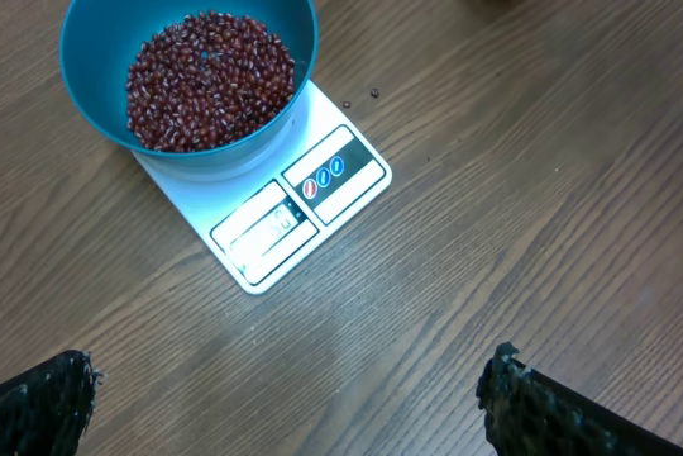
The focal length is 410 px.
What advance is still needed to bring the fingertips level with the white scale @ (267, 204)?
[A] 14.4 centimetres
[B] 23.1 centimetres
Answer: B
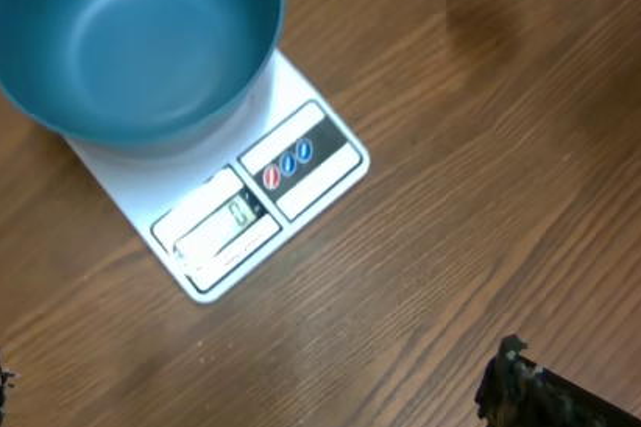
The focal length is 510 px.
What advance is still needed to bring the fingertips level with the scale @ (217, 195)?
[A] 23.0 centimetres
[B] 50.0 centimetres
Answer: A
